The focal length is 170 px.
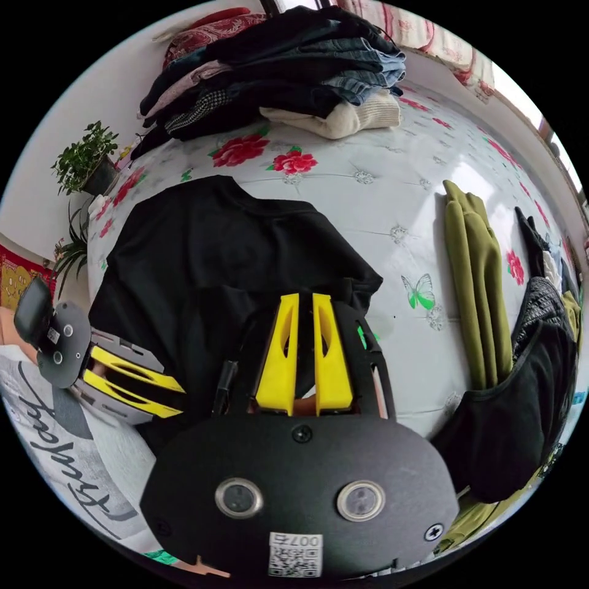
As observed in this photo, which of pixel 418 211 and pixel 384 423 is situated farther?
pixel 418 211

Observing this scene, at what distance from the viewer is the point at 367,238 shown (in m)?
0.238

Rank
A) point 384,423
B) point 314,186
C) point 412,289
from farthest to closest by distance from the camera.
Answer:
1. point 314,186
2. point 412,289
3. point 384,423

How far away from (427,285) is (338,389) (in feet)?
0.785

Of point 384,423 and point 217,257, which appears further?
point 217,257

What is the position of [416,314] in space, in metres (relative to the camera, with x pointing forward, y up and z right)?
(0.204, -0.020, 0.172)

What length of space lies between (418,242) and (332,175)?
19.9 centimetres

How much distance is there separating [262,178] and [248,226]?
13.3cm

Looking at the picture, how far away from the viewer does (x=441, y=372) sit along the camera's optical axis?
0.179 m

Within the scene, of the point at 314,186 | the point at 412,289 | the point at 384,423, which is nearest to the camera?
the point at 384,423

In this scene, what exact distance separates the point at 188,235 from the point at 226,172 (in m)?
0.192

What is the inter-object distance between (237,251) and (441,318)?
32.2cm

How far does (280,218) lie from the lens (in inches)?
9.52

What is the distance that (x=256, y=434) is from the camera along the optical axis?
0.044 m

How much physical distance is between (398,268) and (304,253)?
138mm

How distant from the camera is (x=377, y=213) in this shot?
0.803ft

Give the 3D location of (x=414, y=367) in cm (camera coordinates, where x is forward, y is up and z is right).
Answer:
(18.9, -9.1, 16.4)

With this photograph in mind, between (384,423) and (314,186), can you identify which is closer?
(384,423)

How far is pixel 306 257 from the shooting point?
231mm

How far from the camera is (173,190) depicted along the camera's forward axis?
31.2 centimetres

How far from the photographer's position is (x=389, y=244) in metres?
0.231

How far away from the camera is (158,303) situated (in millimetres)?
250

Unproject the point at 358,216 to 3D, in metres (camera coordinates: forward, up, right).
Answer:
(0.249, 0.135, 0.107)
